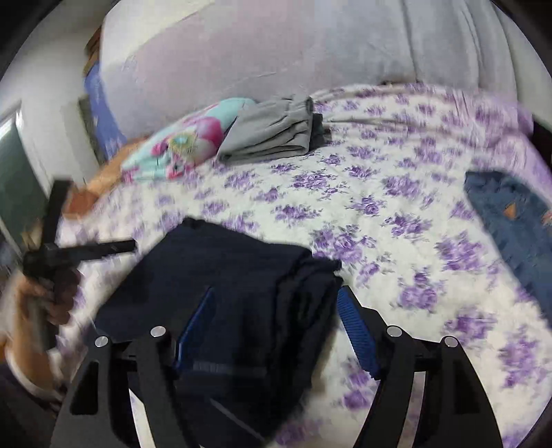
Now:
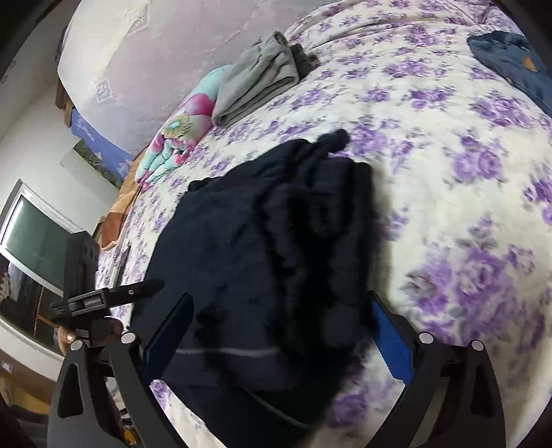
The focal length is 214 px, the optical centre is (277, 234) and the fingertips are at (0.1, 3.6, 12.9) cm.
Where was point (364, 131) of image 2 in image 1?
[347, 240]
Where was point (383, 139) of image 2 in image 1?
[359, 255]
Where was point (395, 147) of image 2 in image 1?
[365, 265]
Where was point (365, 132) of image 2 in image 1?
[347, 240]
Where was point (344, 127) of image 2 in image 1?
[333, 232]
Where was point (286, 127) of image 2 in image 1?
[284, 204]
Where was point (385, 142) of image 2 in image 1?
[359, 258]
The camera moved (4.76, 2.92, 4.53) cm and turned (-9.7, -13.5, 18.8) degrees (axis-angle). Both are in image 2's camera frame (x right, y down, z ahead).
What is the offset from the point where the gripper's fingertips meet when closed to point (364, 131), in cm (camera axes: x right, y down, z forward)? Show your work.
Same point in image 1: (347, 240)
Lens distortion: too large to triangulate
Depth ≈ 17.0 cm
Right of the camera ≈ 8.1 cm
Down from the camera ≈ -9.6 cm
Offset = (right, down, depth) - fingertips = (8.1, -9.6, 17.0) - (0.1, 3.6, 12.9) = (8.0, -13.2, 4.1) cm
Between the fingers? no
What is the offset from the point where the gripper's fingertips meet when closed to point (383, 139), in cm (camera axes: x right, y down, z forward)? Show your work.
Same point in image 1: (359, 255)
Lens distortion: too large to triangulate
Depth ≈ 15.2 cm
Right of the camera ≈ 9.0 cm
Down from the camera ≈ -8.1 cm
Offset = (right, down, depth) - fingertips = (9.0, -8.1, 15.2) - (0.1, 3.6, 12.9) = (8.9, -11.7, 2.3) cm
Between the fingers? no
